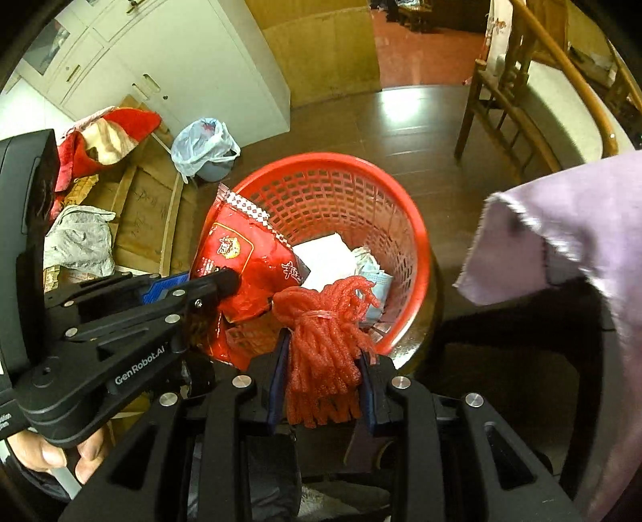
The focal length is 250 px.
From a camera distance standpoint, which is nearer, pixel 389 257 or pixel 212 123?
pixel 389 257

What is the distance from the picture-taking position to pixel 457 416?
60 millimetres

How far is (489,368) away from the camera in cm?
56.5

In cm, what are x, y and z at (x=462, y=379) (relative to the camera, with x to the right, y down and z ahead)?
(40.2, 30.7, 58.4)

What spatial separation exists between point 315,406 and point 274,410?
1.16 inches

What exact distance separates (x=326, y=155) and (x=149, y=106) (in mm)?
1005

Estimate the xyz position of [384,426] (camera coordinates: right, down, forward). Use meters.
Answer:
(0.019, 0.046, 0.063)

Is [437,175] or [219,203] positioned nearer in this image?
[219,203]

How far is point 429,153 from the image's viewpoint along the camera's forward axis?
32.42 inches

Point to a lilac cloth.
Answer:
[561,233]

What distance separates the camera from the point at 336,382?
8.7 cm

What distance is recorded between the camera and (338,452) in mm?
593

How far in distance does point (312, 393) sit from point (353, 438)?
582 mm

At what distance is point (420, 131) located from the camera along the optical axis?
87.1 centimetres

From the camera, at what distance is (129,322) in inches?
2.97

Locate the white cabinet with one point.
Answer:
(168, 72)

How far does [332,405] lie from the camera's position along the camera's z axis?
92 millimetres

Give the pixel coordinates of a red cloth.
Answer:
[116, 133]

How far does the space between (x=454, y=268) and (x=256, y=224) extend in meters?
0.696

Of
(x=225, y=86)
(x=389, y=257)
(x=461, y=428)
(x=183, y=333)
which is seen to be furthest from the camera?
(x=225, y=86)
